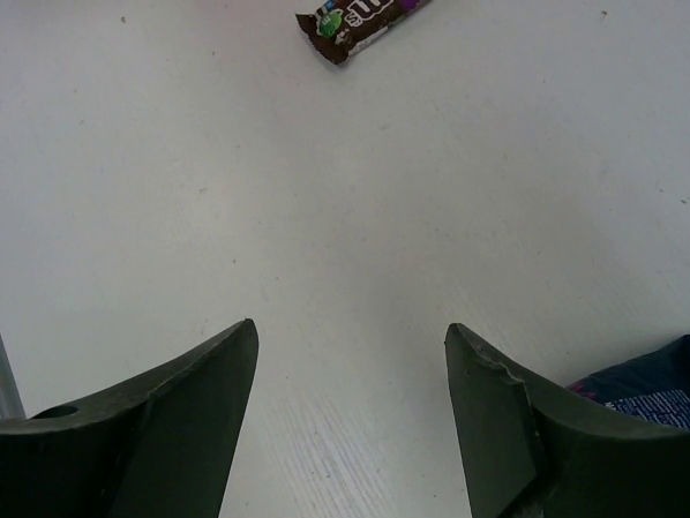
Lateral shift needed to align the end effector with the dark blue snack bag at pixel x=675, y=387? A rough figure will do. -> Roughly 16 centimetres right for the dark blue snack bag at pixel x=675, y=387.
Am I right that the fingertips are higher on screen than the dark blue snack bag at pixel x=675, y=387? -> Yes.
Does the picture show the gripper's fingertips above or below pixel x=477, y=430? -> The gripper's fingertips appear above pixel x=477, y=430 in the picture.
